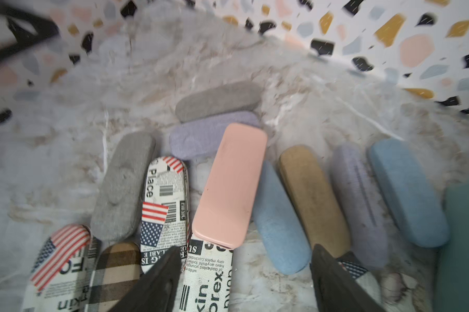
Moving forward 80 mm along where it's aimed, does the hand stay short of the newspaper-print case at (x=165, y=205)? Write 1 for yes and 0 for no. 1
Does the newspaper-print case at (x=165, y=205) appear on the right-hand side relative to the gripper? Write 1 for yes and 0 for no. 0
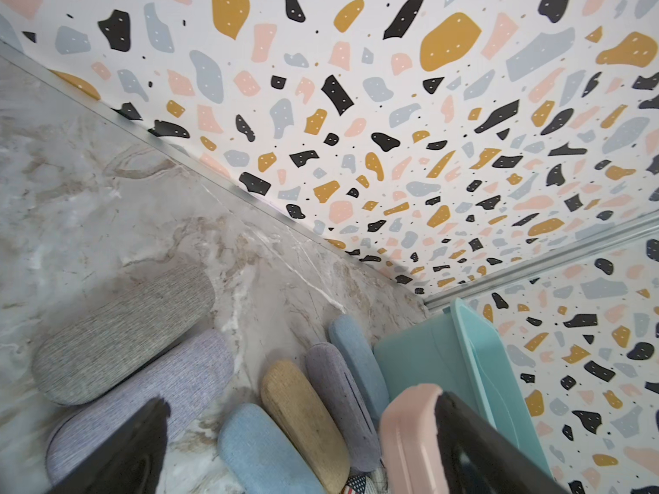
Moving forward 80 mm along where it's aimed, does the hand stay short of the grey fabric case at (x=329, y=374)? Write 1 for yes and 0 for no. 1
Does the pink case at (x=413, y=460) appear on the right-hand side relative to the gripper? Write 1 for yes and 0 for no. 1
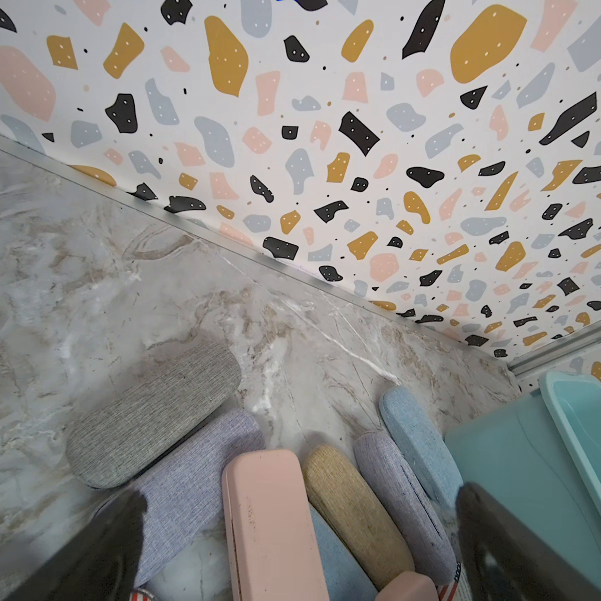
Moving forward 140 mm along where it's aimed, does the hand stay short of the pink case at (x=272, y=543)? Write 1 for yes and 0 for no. 0
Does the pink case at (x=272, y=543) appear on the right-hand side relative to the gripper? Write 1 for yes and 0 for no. 0
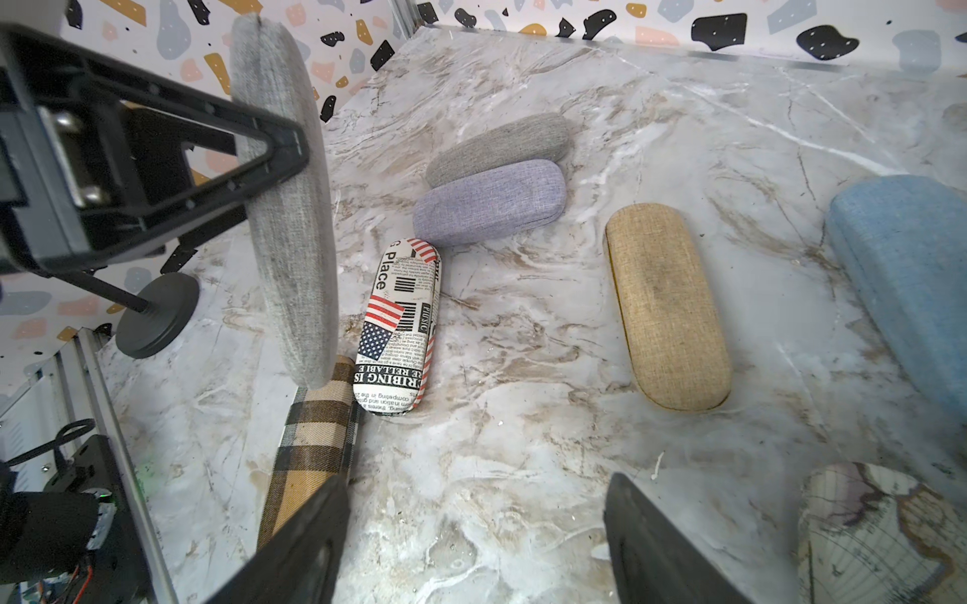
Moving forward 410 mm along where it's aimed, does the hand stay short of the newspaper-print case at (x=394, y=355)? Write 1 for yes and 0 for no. 0
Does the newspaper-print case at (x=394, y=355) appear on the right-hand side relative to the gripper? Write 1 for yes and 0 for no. 0
